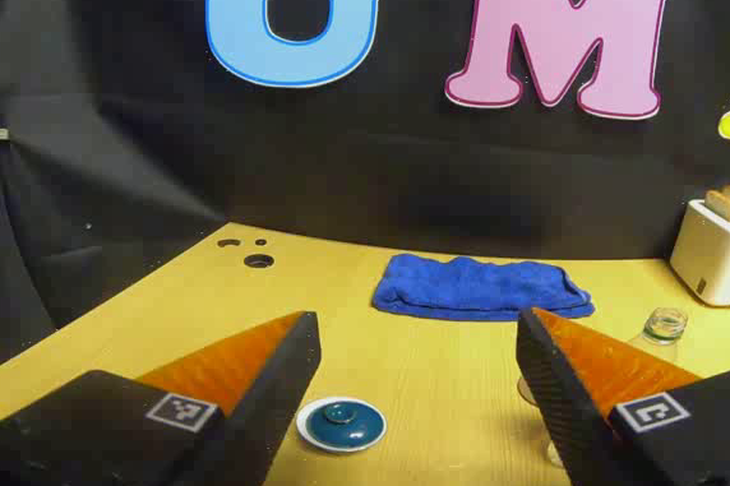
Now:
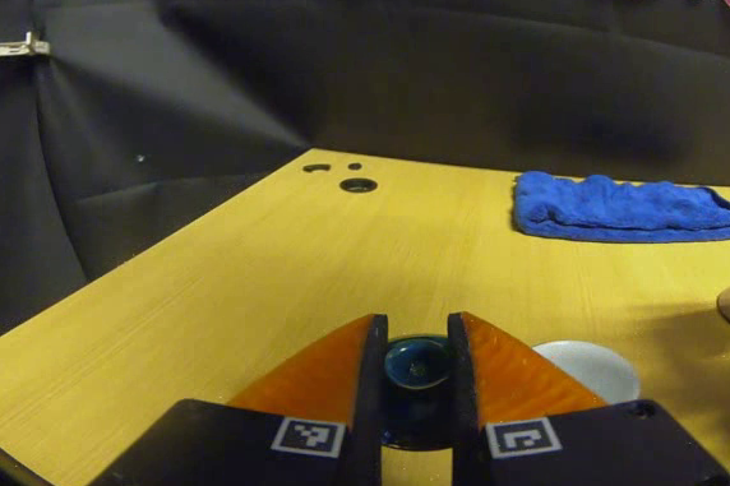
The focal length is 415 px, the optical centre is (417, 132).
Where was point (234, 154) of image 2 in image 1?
[164, 225]
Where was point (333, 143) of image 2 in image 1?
[246, 219]
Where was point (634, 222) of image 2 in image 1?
[474, 304]
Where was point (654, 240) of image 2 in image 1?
[490, 320]
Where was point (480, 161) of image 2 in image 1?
[369, 239]
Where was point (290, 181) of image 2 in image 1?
[206, 254]
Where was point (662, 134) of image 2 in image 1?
[522, 220]
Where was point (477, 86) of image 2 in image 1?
[351, 182]
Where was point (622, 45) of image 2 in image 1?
[476, 148]
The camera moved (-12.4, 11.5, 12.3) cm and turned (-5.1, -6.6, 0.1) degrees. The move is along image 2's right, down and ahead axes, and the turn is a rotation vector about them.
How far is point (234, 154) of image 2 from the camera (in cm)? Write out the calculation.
In image 1: (164, 225)
Lens distortion: too large to triangulate
Estimated depth ~ 72.6 cm
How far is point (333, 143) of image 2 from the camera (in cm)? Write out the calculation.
In image 1: (246, 219)
Lens distortion: too large to triangulate
Estimated depth ~ 74.1 cm
